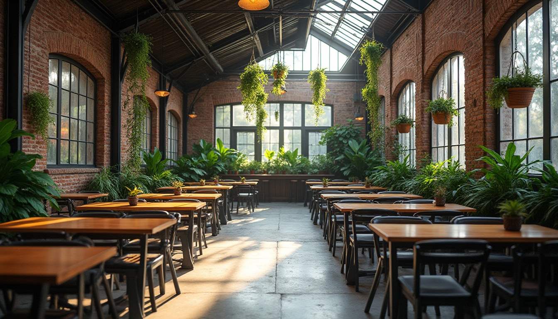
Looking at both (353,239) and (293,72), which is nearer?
(353,239)

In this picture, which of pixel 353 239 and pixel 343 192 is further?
pixel 343 192

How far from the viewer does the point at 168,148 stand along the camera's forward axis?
13516 millimetres

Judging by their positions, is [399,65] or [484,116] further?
[399,65]

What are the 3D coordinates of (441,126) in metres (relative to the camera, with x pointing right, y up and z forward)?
(3.39, 0.70, 8.86)

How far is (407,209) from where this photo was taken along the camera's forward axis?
467 centimetres

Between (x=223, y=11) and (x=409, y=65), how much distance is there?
15.4 ft

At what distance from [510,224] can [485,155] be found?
360 centimetres

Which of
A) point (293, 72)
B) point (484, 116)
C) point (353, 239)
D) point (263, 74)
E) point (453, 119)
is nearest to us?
point (353, 239)

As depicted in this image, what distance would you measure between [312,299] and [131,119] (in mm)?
6104

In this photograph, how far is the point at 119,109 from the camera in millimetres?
8812

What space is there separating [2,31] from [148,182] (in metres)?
4.19

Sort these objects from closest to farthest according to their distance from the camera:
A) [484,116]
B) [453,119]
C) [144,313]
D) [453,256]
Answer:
[453,256] < [144,313] < [484,116] < [453,119]

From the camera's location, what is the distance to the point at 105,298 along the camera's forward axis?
12.9 feet

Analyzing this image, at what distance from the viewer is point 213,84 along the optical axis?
15.3 meters

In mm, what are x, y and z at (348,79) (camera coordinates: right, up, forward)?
(2488, 2875, 15172)

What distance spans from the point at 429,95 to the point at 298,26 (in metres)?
6.30

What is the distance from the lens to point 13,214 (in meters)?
4.40

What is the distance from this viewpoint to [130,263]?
11.2 ft

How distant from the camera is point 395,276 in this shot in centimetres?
305

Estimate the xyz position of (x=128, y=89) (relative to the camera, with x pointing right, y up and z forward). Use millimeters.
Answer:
(-3145, 1458, 8836)

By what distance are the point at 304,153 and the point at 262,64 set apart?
3.60 m

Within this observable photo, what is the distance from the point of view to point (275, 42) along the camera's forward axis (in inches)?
580
